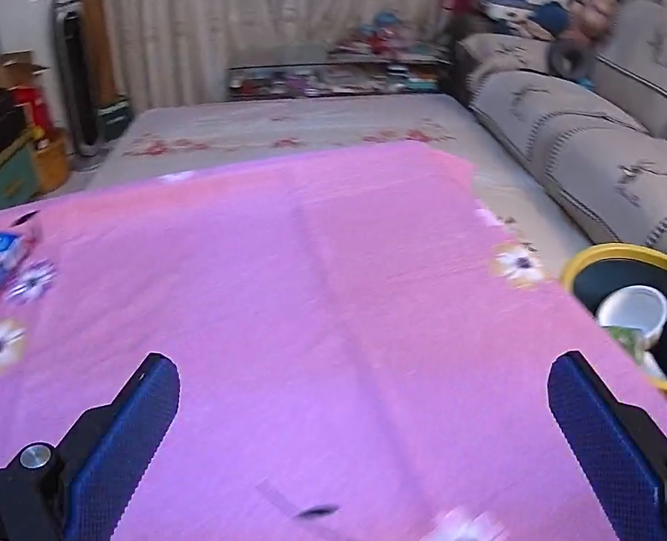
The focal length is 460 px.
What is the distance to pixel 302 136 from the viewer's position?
76.29 inches

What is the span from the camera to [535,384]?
292mm

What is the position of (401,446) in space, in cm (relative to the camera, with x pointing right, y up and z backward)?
(4.0, -10.8, -26.2)

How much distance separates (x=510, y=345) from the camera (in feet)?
1.055

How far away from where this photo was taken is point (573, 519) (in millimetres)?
211

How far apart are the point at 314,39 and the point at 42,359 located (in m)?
2.760

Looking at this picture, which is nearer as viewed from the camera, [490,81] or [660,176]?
[660,176]

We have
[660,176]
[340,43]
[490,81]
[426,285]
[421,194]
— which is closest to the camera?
[426,285]

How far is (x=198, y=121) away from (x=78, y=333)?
2055 mm

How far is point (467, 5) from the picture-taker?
221.5 cm

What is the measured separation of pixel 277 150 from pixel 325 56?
3.426 ft

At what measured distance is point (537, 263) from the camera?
0.392 m

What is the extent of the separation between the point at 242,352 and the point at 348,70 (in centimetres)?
243.9

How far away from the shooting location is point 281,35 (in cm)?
257.9

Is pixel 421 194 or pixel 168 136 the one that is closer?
pixel 421 194

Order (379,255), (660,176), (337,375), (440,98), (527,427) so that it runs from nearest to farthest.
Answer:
1. (527,427)
2. (337,375)
3. (379,255)
4. (660,176)
5. (440,98)

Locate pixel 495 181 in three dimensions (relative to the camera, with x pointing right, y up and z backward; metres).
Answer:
(0.601, 0.327, -1.598)

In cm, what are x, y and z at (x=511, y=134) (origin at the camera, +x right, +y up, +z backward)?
(71.2, 53.9, -167.6)

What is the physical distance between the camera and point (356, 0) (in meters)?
2.467

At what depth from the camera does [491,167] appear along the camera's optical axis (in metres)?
1.683

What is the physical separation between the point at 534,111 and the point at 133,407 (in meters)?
1.771

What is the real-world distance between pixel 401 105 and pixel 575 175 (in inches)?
46.99

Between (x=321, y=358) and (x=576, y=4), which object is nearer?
(x=321, y=358)
